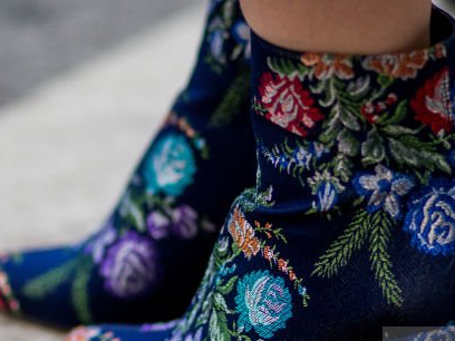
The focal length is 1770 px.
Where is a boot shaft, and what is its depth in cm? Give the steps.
Location: (376, 178)
Endpoints: (258, 36), (452, 320)
Apparent span = sqrt((452 - 258)**2 + (320 - 36)**2) = 344 px
True span ~ 15.4 cm
Depth = focal length * true span / apparent span = 1770 * 15.4 / 344 = 79.2 cm
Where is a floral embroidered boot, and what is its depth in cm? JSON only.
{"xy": [319, 262], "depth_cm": 80.0}
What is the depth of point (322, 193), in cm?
79.7
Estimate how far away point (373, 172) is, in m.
0.793
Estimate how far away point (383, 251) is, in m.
0.792
